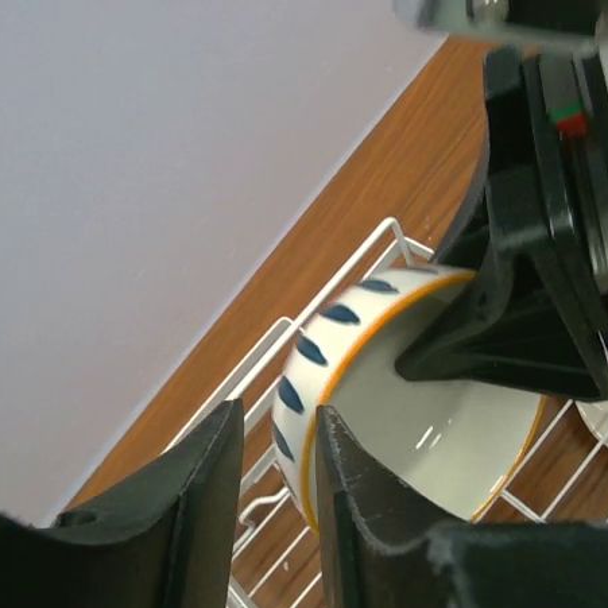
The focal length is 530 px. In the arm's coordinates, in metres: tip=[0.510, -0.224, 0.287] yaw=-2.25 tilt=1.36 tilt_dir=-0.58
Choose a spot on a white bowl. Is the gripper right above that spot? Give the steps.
White bowl: at (454, 437)
Spot straight below the gripper: (298, 428)
Error right in the picture ~ 0.033 m
Error up in the picture ~ 0.018 m
Picture right, in the arm's axes = (cos(yaw), sin(yaw)) = (cos(-2.25), sin(-2.25)) = (-0.628, -0.778)
Picture up, in the arm's axes = (-sin(yaw), cos(yaw)) = (0.778, -0.628)
Move = error right * picture right + error up * picture up = 0.033 * (-0.628, -0.778) + 0.018 * (0.778, -0.628) = (-0.007, -0.037) m
Goal = tip + move = (0.510, -0.224) + (-0.007, -0.037) = (0.503, -0.261) m
Distance to move = sqrt((-0.007)**2 + (-0.037)**2) = 0.038 m
Lined up (within 0.02 m)? 0.038 >= 0.02, so no
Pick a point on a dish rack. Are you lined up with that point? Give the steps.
Dish rack: at (275, 605)
Spot straight below the gripper: (298, 428)
Error right in the picture ~ -0.132 m
Error up in the picture ~ -0.045 m
Picture right, in the arm's axes = (cos(yaw), sin(yaw)) = (cos(-2.25), sin(-2.25)) = (-0.628, -0.778)
Picture up, in the arm's axes = (-sin(yaw), cos(yaw)) = (0.778, -0.628)
Move = error right * picture right + error up * picture up = -0.132 * (-0.628, -0.778) + (-0.045) * (0.778, -0.628) = (0.048, 0.131) m
Goal = tip + move = (0.510, -0.224) + (0.048, 0.131) = (0.558, -0.093) m
Distance to move = sqrt(0.048**2 + 0.131**2) = 0.140 m
Lined up (within 0.02 m)? 0.140 >= 0.02, so no
